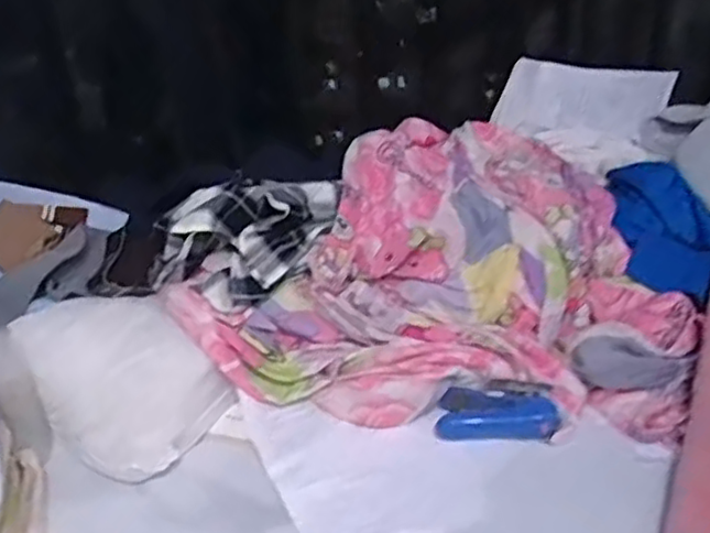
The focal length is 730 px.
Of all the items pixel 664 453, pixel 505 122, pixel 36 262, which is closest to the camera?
pixel 664 453

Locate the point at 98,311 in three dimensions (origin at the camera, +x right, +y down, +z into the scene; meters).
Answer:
(-0.297, 0.051, 0.817)

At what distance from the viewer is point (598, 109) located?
110.1 cm

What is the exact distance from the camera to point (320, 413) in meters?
0.802

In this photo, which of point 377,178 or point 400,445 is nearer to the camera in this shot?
point 400,445

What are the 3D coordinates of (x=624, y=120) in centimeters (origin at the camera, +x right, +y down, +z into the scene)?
(38.8, -21.3, 110.8)

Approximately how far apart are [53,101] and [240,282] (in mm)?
402

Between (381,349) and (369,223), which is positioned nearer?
(381,349)

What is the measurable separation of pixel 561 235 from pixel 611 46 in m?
0.527

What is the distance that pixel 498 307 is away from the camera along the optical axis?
88.8 centimetres

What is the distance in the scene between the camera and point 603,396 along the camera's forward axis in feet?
2.633

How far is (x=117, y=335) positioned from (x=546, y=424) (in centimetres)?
47.0

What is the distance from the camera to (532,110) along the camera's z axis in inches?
40.76

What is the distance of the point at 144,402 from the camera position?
0.775 meters

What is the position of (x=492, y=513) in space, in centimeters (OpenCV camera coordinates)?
(12.9, 23.8, 72.8)

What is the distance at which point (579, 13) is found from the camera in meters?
1.197

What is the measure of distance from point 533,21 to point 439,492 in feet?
2.567

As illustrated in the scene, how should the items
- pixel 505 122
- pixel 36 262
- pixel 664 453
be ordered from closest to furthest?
1. pixel 664 453
2. pixel 36 262
3. pixel 505 122

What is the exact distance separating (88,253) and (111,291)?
0.191ft

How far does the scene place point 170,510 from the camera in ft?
2.424

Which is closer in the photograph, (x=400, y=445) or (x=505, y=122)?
(x=400, y=445)

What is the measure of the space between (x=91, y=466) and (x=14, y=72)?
1.775 ft

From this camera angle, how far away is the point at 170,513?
2.419 feet
